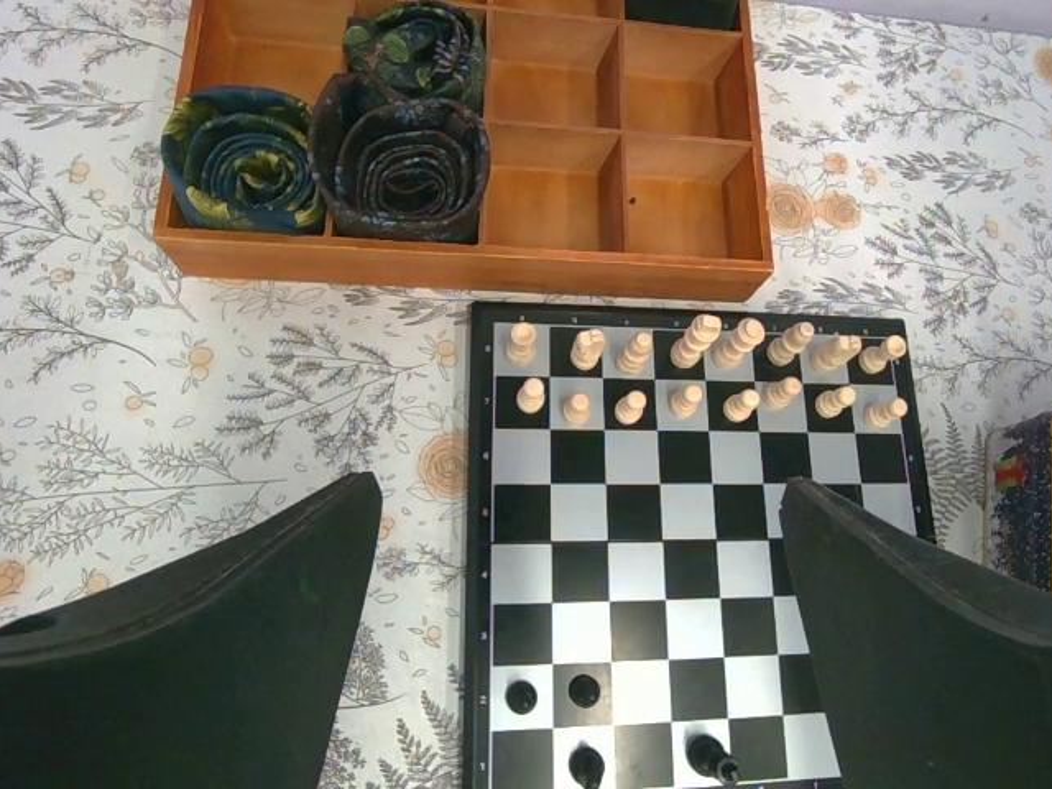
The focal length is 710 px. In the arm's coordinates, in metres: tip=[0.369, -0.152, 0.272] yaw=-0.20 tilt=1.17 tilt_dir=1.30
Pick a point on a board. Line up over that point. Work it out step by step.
Board: pixel (632, 590)
Spot straight below the gripper: (511, 566)
Error right in the picture ≈ 0.067 m
Error up in the picture ≈ -0.012 m
Picture right, in the arm's axes = (cos(yaw), sin(yaw)) = (cos(-0.20), sin(-0.20)) = (0.980, -0.199)
Picture up, in the arm's axes = (-sin(yaw), cos(yaw)) = (0.199, 0.980)
Move = error right × picture right + error up × picture up = 0.067 × (0.980, -0.199) + (-0.012) × (0.199, 0.980) = (0.063, -0.025) m
New position = tip + move = (0.369, -0.152) + (0.063, -0.025) = (0.432, -0.177) m
Length of the move = √(0.063² + (-0.025)²) = 0.068 m
Lined up before the move (within 0.02 m)? 0.068 ≥ 0.02, so no
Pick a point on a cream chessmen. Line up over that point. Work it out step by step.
Cream chessmen: pixel (839, 349)
Spot straight below the gripper: (511, 566)
Error right in the picture ≈ 0.184 m
Error up in the picture ≈ 0.124 m
Picture right, in the arm's axes = (cos(yaw), sin(yaw)) = (cos(-0.20), sin(-0.20)) = (0.980, -0.199)
Picture up, in the arm's axes = (-sin(yaw), cos(yaw)) = (0.199, 0.980)
Move = error right × picture right + error up × picture up = 0.184 × (0.980, -0.199) + 0.124 × (0.199, 0.980) = (0.205, 0.085) m
New position = tip + move = (0.369, -0.152) + (0.205, 0.085) = (0.574, -0.067) m
Length of the move = √(0.205² + 0.085²) = 0.222 m
Lined up before the move (within 0.02 m)? 0.222 ≥ 0.02, so no
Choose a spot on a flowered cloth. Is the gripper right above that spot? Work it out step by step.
Flowered cloth: pixel (234, 138)
Spot straight below the gripper: (511, 566)
Error right in the picture ≈ -0.165 m
Error up in the picture ≈ 0.230 m
Picture right, in the arm's axes = (cos(yaw), sin(yaw)) = (cos(-0.20), sin(-0.20)) = (0.980, -0.199)
Picture up, in the arm's axes = (-sin(yaw), cos(yaw)) = (0.199, 0.980)
Move = error right × picture right + error up × picture up = -0.165 × (0.980, -0.199) + 0.230 × (0.199, 0.980) = (-0.116, 0.258) m
New position = tip + move = (0.369, -0.152) + (-0.116, 0.258) = (0.253, 0.106) m
Length of the move = √((-0.116)² + 0.258²) = 0.283 m
Lined up (within 0.02 m)? 0.283 ≥ 0.02, so no
